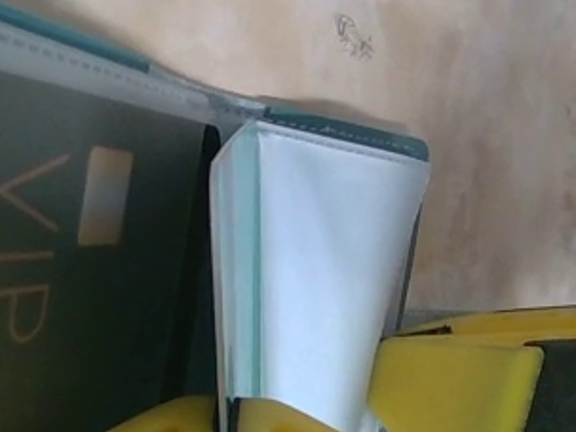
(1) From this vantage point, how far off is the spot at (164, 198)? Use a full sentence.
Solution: The spot at (164, 198) sits 4.3 in from the camera.
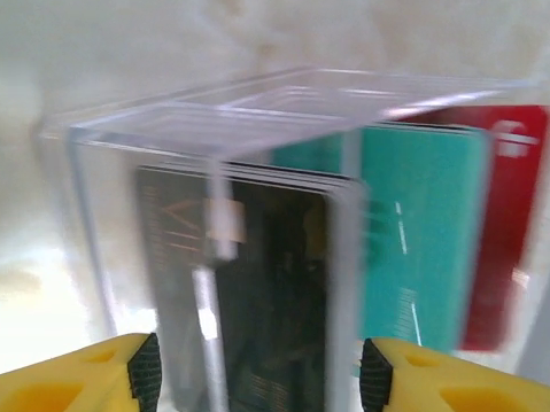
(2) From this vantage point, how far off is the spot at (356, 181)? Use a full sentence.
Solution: The spot at (356, 181) sits 4.0 in from the camera.
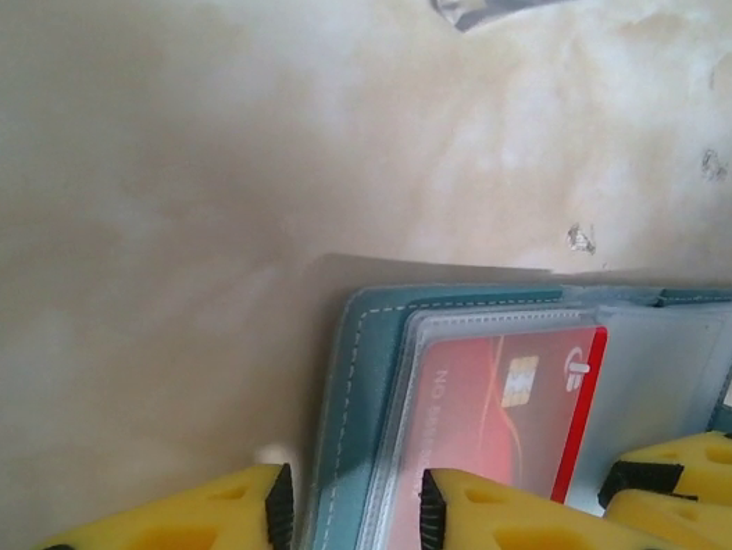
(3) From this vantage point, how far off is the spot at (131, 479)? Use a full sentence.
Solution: The spot at (131, 479) sits 3.3 in from the camera.
